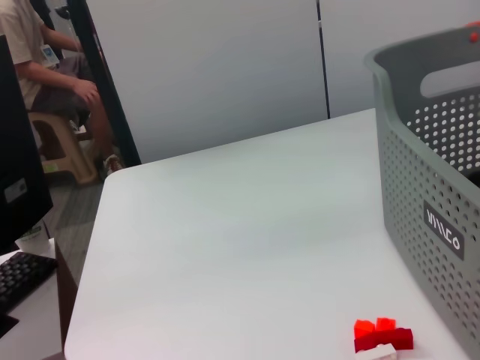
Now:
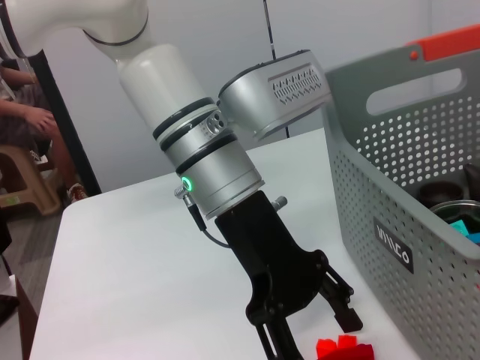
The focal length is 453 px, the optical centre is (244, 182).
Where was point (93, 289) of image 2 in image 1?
[133, 255]
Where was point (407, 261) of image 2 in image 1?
[458, 247]
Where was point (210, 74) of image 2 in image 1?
[254, 50]
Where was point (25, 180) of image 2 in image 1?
[63, 148]
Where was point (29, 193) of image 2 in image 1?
[67, 162]
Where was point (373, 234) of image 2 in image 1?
[422, 218]
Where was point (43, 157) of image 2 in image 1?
[82, 127]
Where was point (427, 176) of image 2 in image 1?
[478, 164]
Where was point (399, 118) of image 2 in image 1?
[453, 101]
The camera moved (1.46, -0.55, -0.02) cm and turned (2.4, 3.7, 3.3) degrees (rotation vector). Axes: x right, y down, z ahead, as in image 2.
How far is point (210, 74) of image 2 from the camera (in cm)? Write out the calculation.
Same point in image 1: (254, 50)
Lens distortion: small
Corrected for the turn = (254, 50) rotated by (-2.4, -3.7, -3.3) degrees = (218, 71)
Parallax in x = 218 - 210 = 8 px, too small to triangulate
Depth ≈ 86.1 cm
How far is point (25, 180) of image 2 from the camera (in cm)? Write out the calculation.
Same point in image 1: (63, 148)
Lens distortion: small
Corrected for the turn = (63, 148) rotated by (-2.4, -3.7, -3.3) degrees = (27, 178)
Parallax in x = 27 - 25 = 2 px, too small to triangulate
Depth ≈ 231.1 cm
